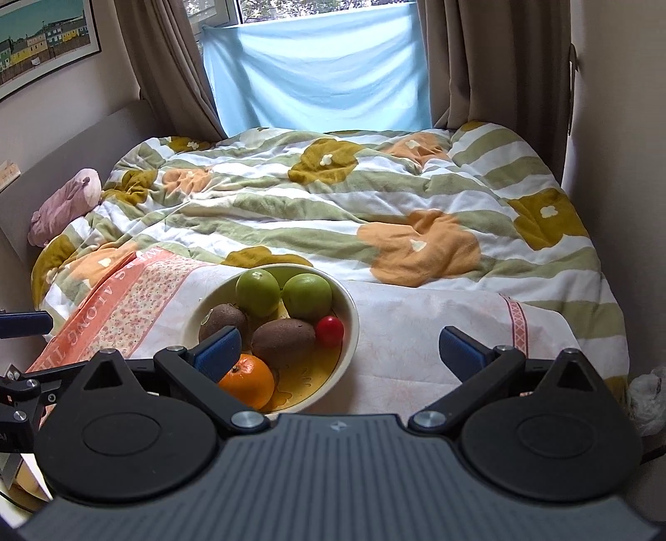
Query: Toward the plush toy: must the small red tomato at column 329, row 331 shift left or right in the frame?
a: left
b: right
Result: a
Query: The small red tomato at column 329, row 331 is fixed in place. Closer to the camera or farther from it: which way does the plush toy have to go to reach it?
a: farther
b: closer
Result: b
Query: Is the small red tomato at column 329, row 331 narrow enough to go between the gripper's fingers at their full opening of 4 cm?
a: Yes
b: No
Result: a
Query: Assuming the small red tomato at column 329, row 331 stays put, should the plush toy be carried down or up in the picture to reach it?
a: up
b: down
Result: b
